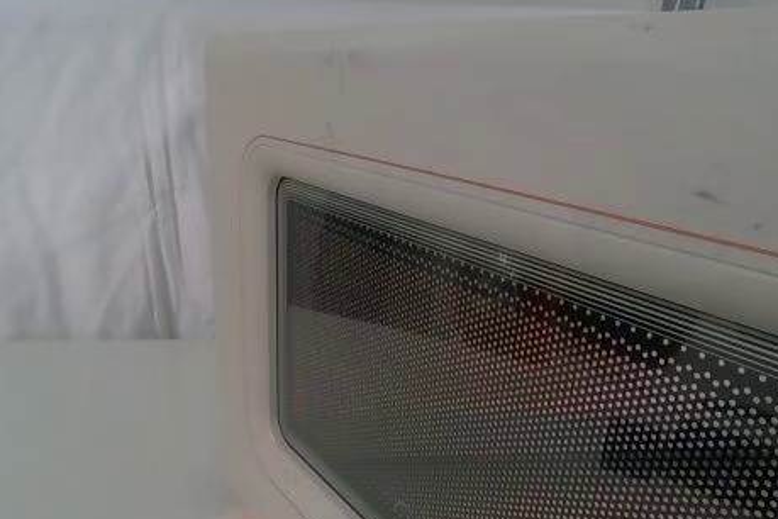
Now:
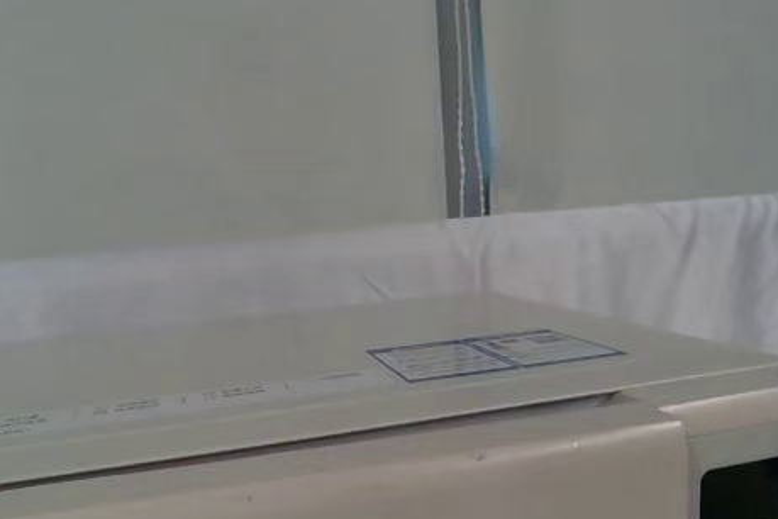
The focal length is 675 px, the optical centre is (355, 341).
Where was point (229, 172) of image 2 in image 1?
out of view
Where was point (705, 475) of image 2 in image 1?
out of view
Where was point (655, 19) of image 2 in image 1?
out of view
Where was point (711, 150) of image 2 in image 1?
out of view
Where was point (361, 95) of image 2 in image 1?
out of view
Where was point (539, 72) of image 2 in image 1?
out of view
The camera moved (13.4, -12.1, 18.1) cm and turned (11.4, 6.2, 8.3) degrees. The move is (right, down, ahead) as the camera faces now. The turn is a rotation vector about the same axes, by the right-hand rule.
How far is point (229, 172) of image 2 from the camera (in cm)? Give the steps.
In image 1: out of view, so can't triangulate
Estimated depth ≈ 72.1 cm
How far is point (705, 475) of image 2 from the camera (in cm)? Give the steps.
In image 1: out of view, so can't triangulate
Estimated depth ≈ 20.2 cm
